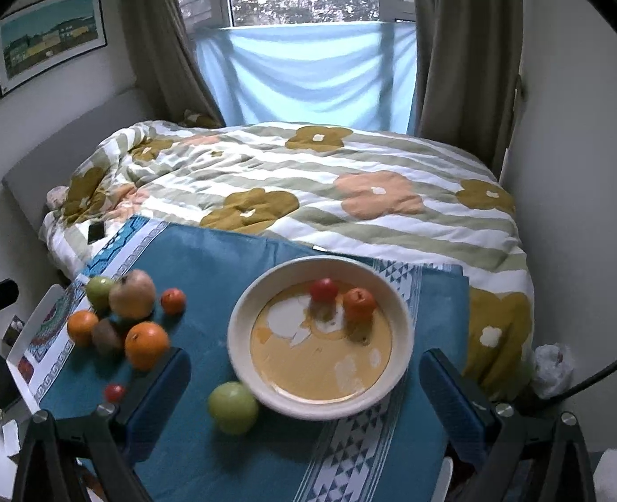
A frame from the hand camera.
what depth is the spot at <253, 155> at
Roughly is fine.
The distance between the lens and the spot at <253, 155> is 1091 mm.
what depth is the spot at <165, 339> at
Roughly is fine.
The distance between the lens and the spot at <165, 339> is 280 mm.
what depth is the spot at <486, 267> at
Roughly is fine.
The distance between the lens and the spot at <486, 267> is 581 mm.
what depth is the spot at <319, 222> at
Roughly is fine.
The distance between the lens and the spot at <319, 222> is 760 mm.
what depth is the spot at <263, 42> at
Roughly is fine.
The distance between the lens and the spot at <263, 42> is 1217 mm.
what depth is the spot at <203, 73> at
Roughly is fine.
The distance between the lens and the spot at <203, 73> is 1407 mm.
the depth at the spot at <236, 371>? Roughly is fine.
The camera's distance to the spot at <236, 371> comes out to 244 mm.
